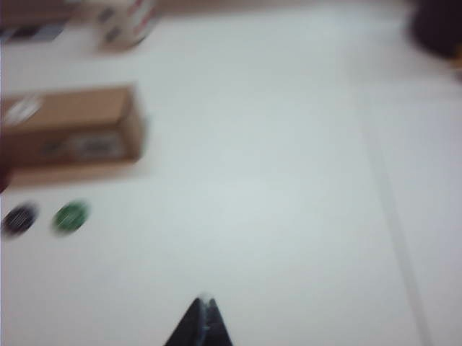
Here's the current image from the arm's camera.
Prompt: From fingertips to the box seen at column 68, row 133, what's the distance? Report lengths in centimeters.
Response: Around 35.8 centimeters to the box seen at column 68, row 133.

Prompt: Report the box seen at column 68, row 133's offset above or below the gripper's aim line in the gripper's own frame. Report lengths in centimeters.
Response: It's 8.3 centimeters down.

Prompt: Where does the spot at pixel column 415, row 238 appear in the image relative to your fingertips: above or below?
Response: In the image, the spot at pixel column 415, row 238 is above the fingertips.

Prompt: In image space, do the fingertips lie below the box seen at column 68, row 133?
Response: Yes.

